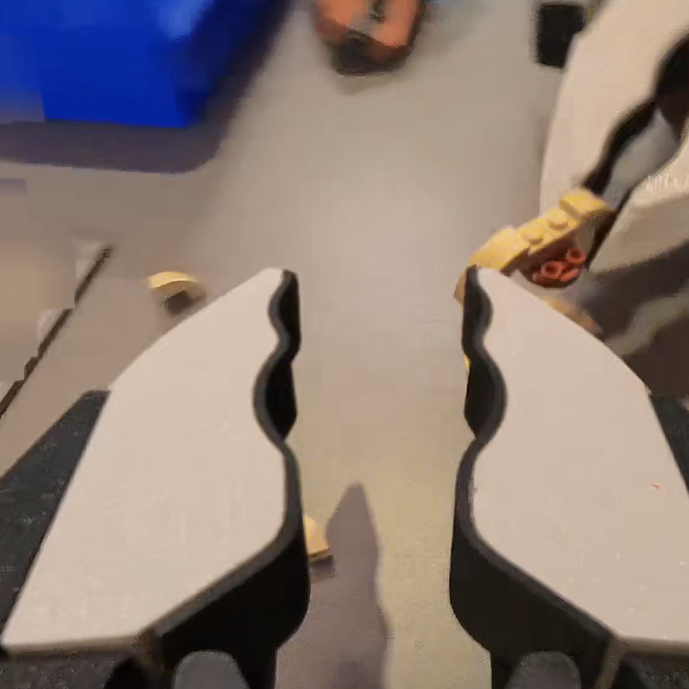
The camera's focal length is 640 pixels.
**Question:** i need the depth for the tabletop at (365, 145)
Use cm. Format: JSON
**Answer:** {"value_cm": 29}

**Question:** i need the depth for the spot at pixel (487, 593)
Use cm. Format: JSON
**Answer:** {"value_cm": 7}

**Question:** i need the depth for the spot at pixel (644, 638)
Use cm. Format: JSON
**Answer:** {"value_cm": 6}

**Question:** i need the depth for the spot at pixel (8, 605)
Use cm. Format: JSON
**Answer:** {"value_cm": 7}

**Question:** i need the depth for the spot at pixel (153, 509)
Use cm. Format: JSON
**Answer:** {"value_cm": 8}

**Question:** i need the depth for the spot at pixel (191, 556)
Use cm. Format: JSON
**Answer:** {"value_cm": 7}

